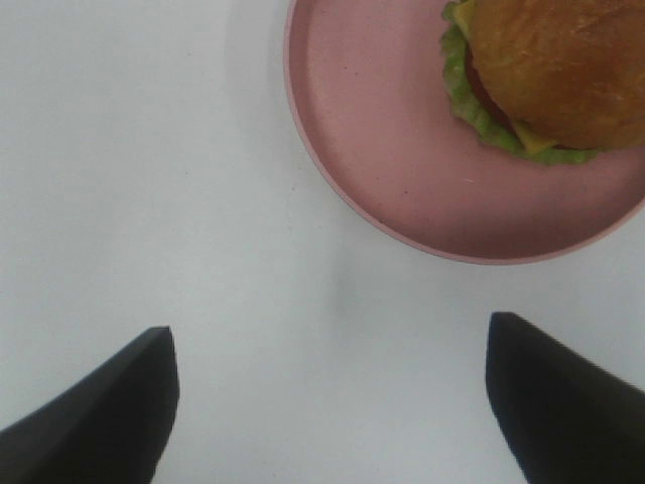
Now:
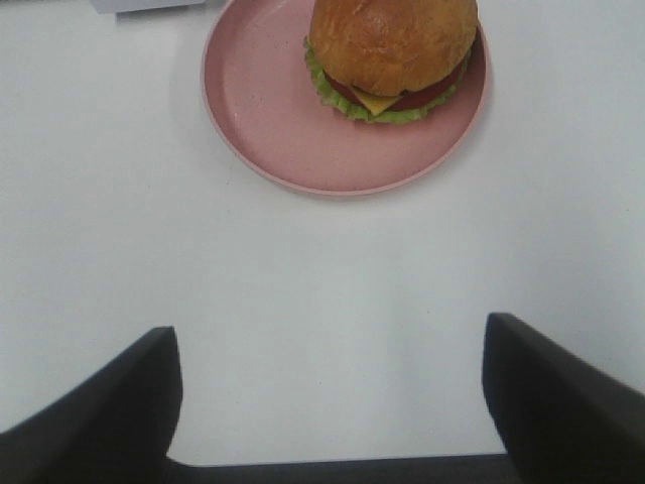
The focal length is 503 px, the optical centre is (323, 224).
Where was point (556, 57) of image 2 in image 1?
out of view
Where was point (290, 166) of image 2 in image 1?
[386, 189]
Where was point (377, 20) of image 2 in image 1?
[612, 50]
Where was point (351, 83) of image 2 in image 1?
[522, 118]
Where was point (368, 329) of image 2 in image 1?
[450, 421]
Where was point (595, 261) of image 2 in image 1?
out of view
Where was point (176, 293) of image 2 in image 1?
[213, 333]
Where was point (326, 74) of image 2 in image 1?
[471, 75]
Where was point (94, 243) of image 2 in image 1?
[108, 244]
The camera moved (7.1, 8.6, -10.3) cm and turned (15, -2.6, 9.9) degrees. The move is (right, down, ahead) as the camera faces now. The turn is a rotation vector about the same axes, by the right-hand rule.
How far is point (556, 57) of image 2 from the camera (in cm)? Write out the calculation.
Same point in image 1: out of view, so can't triangulate
Estimated depth ≈ 38.6 cm
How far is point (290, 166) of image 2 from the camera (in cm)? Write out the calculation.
Same point in image 1: (386, 189)
Lens distortion: small
With the camera's turn undone = (386, 189) rotated by (-15, 2.6, -9.9) degrees = (415, 309)
Parallax in y = 309 - 166 = 143 px
Pixels from centre = 309 - 224 = 85 px
Depth = (focal length × move down - pixels from centre × move ahead) / parallax = (503 × 8.6 - 85 × (-10.3)) / 143 = (4325.8 - (-875.5)) / 143 = 5201.3 / 143 = 36.4 cm
